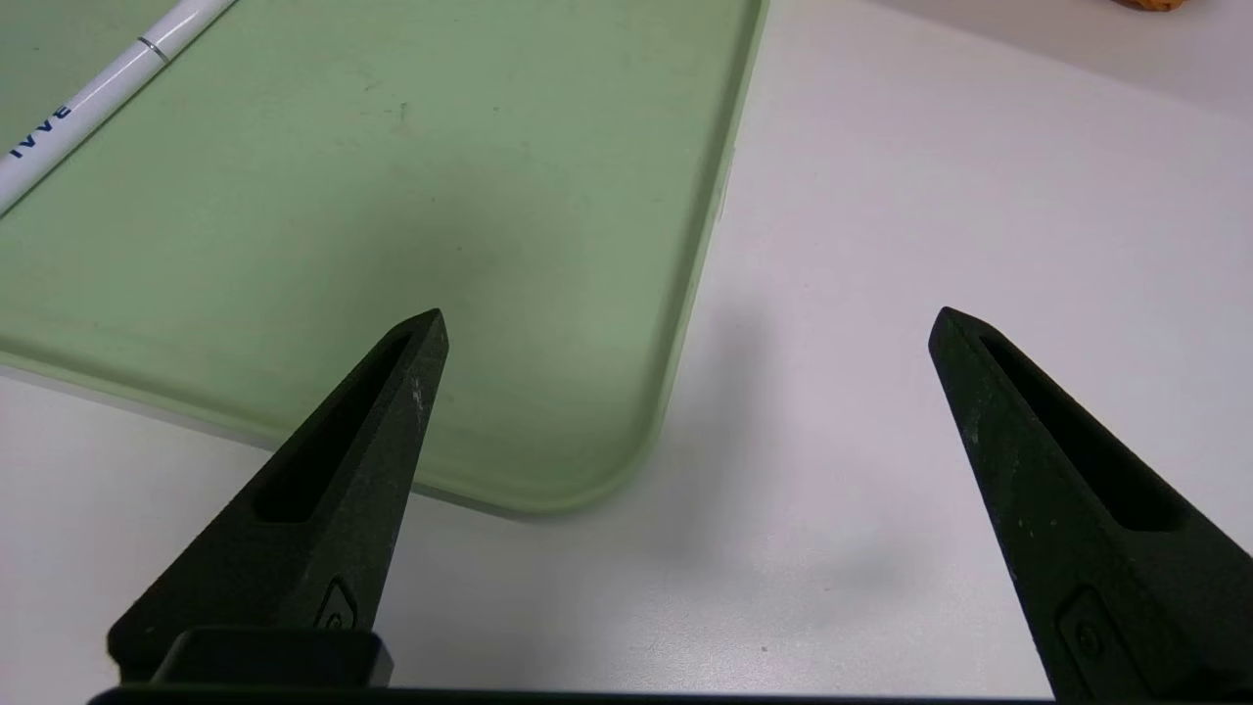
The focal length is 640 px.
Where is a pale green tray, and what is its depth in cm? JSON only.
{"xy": [385, 160], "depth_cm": 20.6}
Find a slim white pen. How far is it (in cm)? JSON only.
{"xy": [75, 118], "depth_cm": 18.8}
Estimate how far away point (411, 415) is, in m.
0.102
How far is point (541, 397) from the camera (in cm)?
19.1
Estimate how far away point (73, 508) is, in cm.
17.0
